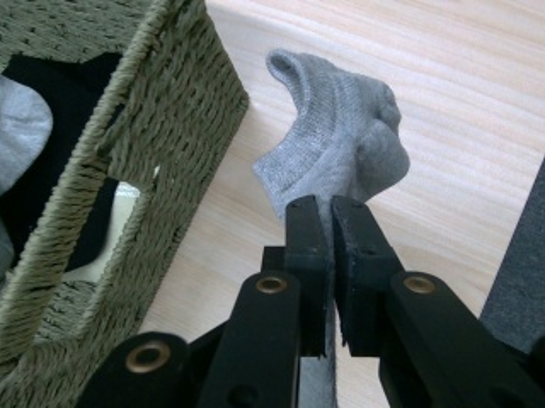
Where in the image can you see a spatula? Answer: not in frame
